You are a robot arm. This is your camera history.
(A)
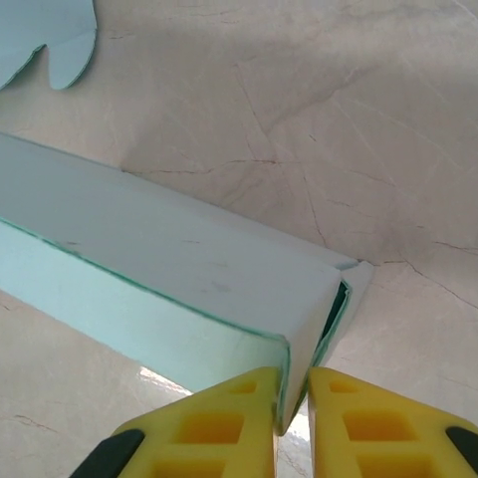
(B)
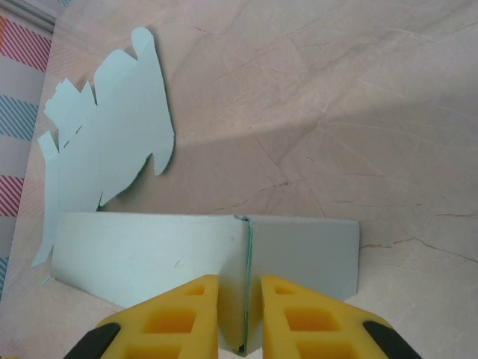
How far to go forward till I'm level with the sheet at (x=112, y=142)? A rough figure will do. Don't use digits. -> twenty-nine centimetres
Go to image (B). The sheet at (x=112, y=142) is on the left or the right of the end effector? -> left
